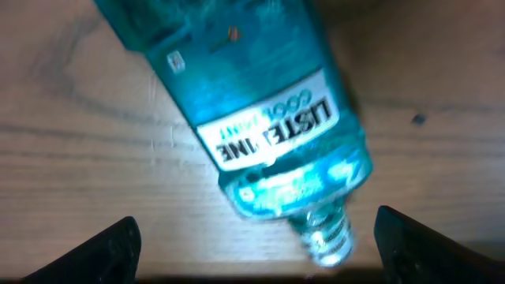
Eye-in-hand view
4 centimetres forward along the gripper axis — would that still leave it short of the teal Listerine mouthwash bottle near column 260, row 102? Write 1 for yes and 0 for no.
0
